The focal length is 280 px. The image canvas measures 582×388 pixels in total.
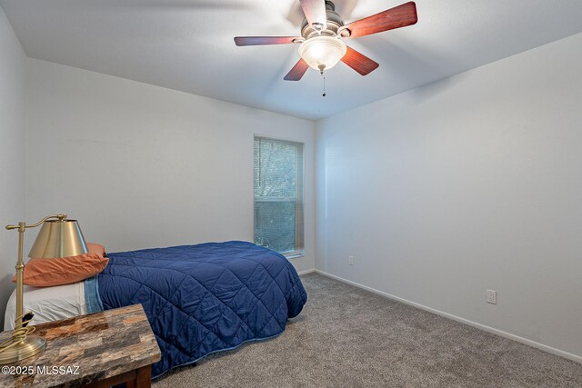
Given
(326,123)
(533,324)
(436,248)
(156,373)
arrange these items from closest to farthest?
(156,373), (533,324), (436,248), (326,123)

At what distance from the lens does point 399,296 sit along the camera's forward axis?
3174mm

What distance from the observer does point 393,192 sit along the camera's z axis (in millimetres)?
3236

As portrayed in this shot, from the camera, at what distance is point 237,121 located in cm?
359

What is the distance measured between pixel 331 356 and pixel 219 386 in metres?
0.80

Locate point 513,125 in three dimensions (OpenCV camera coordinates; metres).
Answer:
(1.85, -0.57, 2.34)

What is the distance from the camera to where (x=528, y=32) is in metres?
2.00

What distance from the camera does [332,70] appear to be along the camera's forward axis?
262 centimetres

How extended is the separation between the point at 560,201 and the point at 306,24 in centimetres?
225

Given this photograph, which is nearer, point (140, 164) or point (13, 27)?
point (13, 27)

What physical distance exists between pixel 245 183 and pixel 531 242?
9.60 ft

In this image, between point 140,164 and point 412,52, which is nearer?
point 412,52

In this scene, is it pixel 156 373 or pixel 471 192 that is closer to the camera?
pixel 156 373

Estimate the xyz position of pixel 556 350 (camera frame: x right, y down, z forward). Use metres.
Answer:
(1.99, 1.17, 2.10)

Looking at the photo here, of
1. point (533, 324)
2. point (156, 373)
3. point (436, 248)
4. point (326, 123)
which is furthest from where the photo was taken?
point (326, 123)

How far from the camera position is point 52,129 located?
8.20 feet

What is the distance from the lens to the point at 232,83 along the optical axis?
9.47 ft

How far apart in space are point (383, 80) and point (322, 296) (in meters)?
2.45

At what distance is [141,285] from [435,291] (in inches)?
105

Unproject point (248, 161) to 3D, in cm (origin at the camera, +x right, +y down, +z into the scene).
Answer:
(-55, -43, 368)

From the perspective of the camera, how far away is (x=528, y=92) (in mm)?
2260

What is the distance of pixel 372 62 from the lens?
1.93 m

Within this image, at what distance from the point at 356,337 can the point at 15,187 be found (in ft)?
9.50
